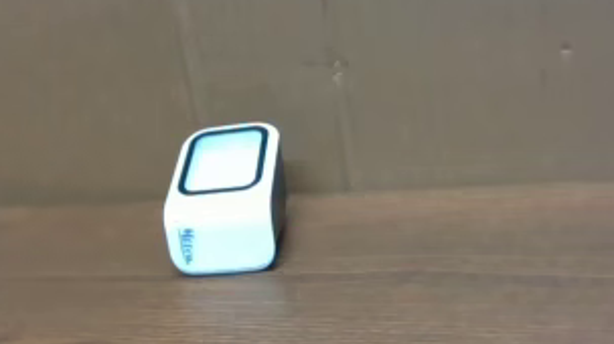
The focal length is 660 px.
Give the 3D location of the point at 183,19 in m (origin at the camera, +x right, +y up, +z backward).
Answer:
(-0.120, 0.146, -0.641)

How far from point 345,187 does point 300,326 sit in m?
0.237

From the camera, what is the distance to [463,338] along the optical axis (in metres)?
0.410

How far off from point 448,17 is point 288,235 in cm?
23.0

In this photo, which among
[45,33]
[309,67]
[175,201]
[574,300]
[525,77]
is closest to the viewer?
[574,300]

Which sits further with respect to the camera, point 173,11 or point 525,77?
point 173,11

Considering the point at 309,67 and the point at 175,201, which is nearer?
the point at 175,201

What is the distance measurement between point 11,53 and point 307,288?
44.7 centimetres

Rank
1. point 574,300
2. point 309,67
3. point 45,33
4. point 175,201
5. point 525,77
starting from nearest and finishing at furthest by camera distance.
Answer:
point 574,300, point 175,201, point 525,77, point 309,67, point 45,33

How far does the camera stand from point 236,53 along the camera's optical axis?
64.0 cm

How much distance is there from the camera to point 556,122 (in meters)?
0.585

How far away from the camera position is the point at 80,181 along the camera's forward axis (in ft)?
2.464

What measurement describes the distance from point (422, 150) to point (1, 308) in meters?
0.401

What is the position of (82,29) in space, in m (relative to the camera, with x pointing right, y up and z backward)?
(-0.231, 0.146, -0.675)

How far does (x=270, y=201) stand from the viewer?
51.7 cm

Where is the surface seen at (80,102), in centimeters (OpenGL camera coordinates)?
(-24.8, 7.6, -71.1)

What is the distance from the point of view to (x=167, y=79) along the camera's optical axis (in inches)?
26.41

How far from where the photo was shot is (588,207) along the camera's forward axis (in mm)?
549

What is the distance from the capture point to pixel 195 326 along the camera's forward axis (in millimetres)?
465

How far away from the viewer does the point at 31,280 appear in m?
0.577

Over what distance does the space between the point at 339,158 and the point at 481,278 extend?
0.727ft

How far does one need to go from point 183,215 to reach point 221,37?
0.658 ft
